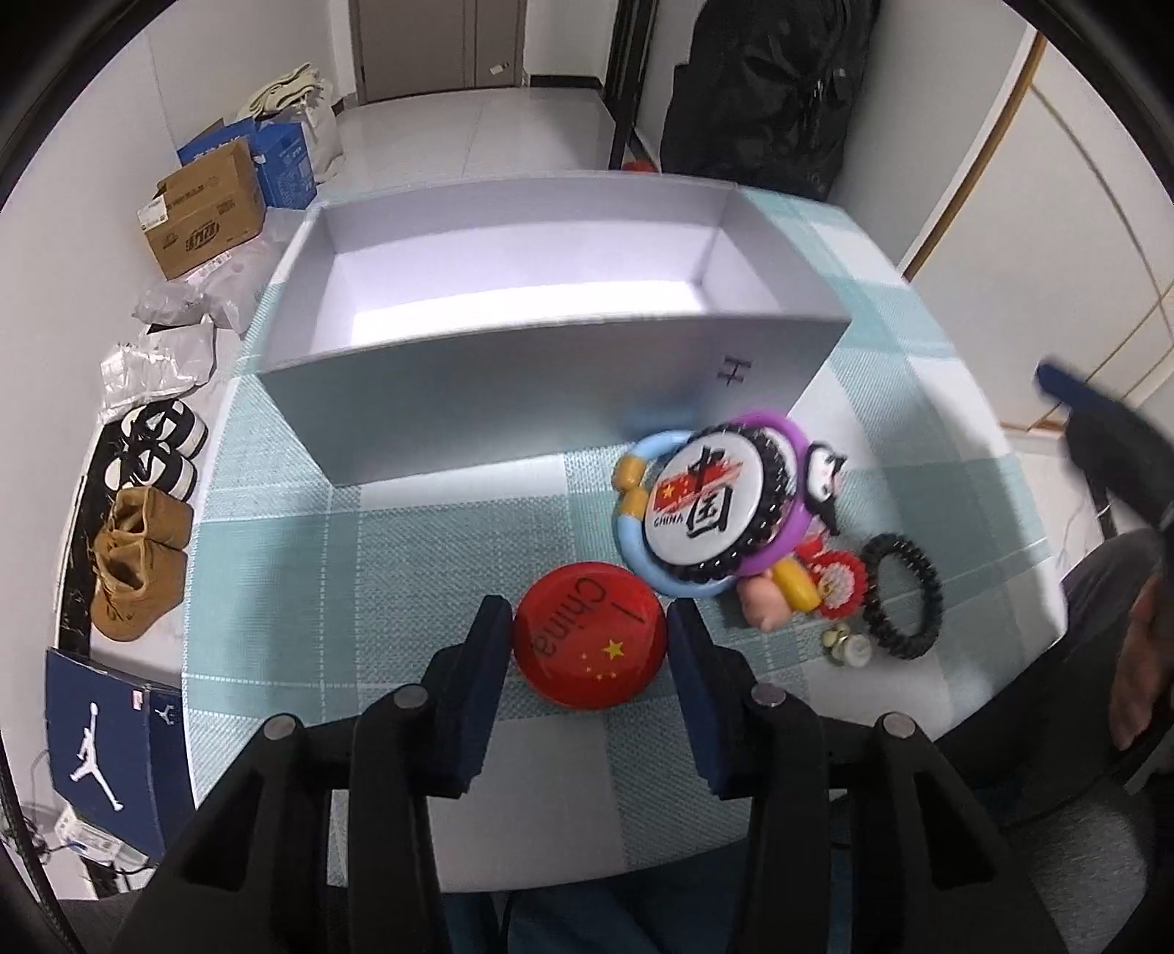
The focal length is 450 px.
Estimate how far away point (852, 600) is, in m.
0.126
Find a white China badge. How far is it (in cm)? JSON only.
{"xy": [709, 507], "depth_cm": 12.3}
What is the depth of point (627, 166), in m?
0.921
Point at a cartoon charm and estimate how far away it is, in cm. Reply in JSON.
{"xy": [826, 470], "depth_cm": 11.1}
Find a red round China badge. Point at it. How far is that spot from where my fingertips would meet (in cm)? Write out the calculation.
Where the fingertips would meet: pixel (585, 618), depth ≈ 13.1 cm
Red round China badge: pixel (591, 646), depth ≈ 11.0 cm
Ahead = object depth − fingertip depth = 11.0 − 13.1 = -2.1 cm
Right of the fingertips ≈ 0.2 cm
Down from the fingertips ≈ 0.2 cm
Straight-line distance = √(ahead² + right² + down²) = √((-2.1)² + 0.2² + 0.2²) = 2.1 cm
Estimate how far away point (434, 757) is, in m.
0.064
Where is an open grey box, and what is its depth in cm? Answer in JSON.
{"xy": [514, 360], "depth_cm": 11.3}
